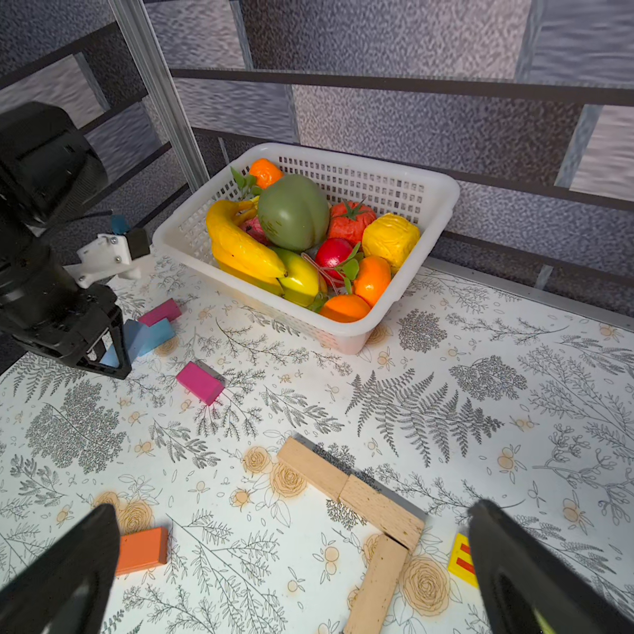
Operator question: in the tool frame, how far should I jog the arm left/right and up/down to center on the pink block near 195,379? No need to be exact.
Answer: 12 cm left and 18 cm down
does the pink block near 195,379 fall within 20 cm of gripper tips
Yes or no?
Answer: No
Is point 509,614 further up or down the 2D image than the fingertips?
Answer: Down
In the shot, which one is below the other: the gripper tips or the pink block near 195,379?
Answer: The gripper tips
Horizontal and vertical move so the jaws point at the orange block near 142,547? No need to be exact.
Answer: 15 cm left and 25 cm down
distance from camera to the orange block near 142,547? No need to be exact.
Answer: About 35 cm
